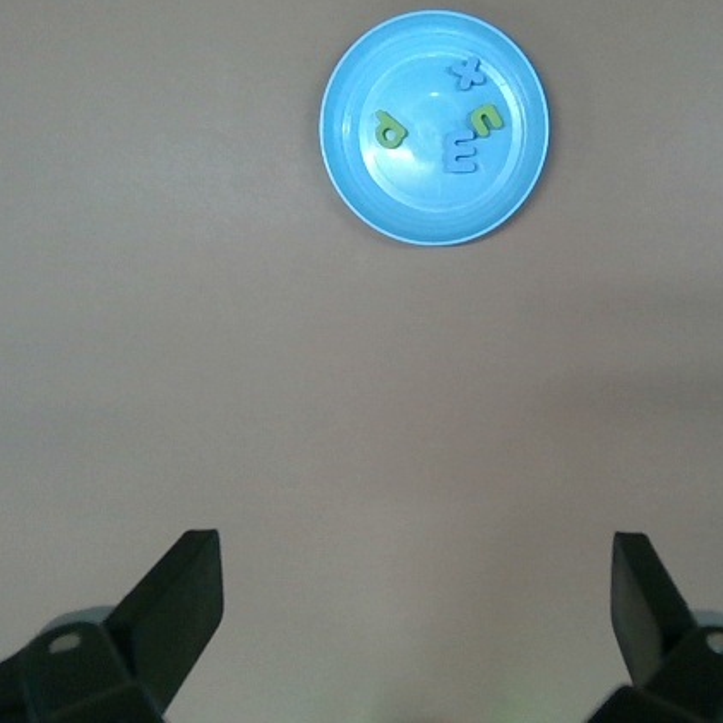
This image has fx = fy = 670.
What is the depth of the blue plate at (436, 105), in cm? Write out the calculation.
Actual size ≈ 19.8 cm
Edges: (434, 11), (434, 244)
Apparent size = 244 - 11 = 233 px
Distance from the camera = focal length · actual size / apparent size = 670 · 19.8 / 233 = 56.9 cm
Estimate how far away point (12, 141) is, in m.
0.609
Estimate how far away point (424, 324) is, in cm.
62.3
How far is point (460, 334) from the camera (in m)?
0.623
